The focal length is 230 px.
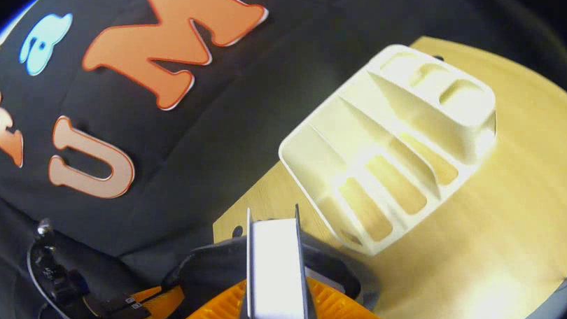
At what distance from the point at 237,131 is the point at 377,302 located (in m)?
0.568

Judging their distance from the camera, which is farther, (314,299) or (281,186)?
(281,186)

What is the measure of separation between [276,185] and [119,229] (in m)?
0.671

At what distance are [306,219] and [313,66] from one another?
443mm

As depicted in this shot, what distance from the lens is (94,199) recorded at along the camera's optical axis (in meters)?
0.567

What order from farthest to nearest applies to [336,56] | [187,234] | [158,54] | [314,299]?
[187,234], [336,56], [158,54], [314,299]

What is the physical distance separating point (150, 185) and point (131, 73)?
40.5 centimetres

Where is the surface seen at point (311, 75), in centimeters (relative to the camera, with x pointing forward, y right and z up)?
(55.6, 7.5, 25.7)

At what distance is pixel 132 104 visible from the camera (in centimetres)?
43.9

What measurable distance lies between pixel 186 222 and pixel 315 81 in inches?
28.74

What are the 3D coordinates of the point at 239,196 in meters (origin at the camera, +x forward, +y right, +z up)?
(0.791, -0.162, -0.154)

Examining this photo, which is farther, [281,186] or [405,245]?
[281,186]

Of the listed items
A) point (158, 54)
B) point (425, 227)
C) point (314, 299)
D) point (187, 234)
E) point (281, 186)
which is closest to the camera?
point (314, 299)

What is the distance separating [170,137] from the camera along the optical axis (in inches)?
21.26

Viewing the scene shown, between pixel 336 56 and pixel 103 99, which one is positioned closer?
pixel 103 99

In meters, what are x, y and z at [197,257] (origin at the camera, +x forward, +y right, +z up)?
(0.226, -0.102, -0.129)

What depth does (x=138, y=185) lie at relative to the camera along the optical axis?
600 millimetres

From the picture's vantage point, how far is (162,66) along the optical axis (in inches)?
16.16

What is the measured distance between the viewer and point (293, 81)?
1.817 feet

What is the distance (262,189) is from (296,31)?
0.552 metres

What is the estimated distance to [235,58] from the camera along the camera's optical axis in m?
0.462

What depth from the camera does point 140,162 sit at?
1.817 ft

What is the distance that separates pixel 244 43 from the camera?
0.443 meters
